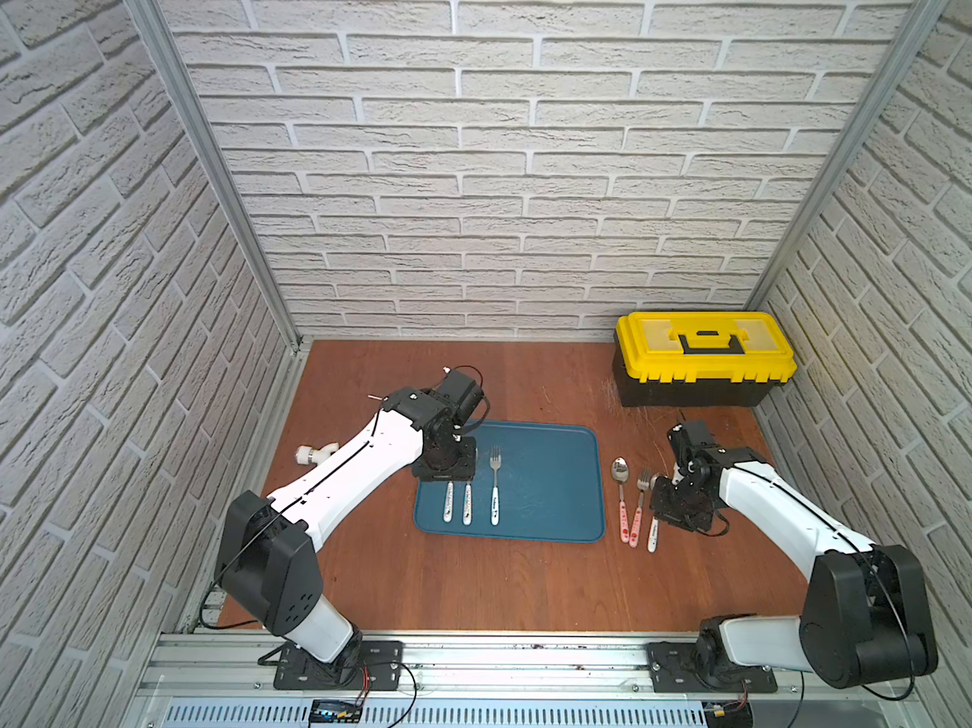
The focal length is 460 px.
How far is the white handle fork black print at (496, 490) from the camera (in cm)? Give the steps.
Opposite edges: (496, 453), (496, 526)
Physical span ≈ 15.9 cm
Span in pixels = 526 − 453 = 73 px
Distance from the camera = focal length × physical span ÷ span in pixels = 460 × 15.9 ÷ 73 = 100.2 cm
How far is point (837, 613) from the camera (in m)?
0.428
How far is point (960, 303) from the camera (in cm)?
65.4
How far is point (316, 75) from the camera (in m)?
0.784
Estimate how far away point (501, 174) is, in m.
0.919
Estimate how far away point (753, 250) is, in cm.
105.5
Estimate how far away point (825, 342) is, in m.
0.924
